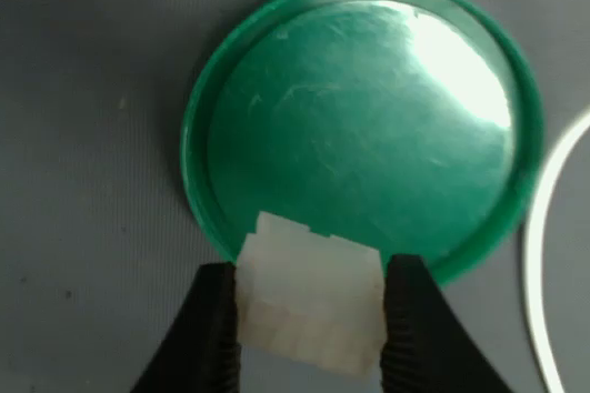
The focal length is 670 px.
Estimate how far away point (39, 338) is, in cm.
19.1
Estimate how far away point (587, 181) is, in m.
0.174
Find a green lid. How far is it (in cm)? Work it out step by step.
Location: (362, 121)
Endpoints: (186, 105), (542, 142)
Apparent size = √((542 - 186)² + (142 - 105)²) = 358 px
Physical size ≈ 8.8 cm
Distance from the camera = focal length × physical size / apparent size = 670 × 8.8 / 358 = 16.5 cm
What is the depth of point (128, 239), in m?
0.179
